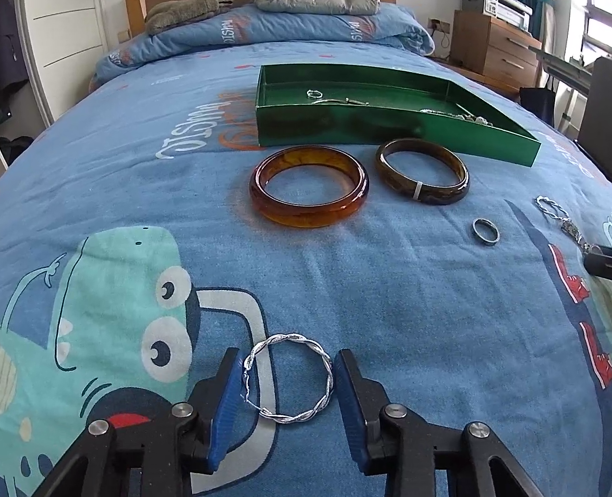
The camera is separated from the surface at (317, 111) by 8.0 inches.
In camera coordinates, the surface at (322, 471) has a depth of 3.3 inches.
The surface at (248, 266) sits 5.7 inches from the camera.
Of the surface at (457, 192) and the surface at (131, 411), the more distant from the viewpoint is the surface at (457, 192).
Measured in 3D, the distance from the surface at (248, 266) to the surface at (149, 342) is 2.5 inches.
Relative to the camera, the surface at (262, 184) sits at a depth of 7.3 inches.
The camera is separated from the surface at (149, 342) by 4.6 inches.
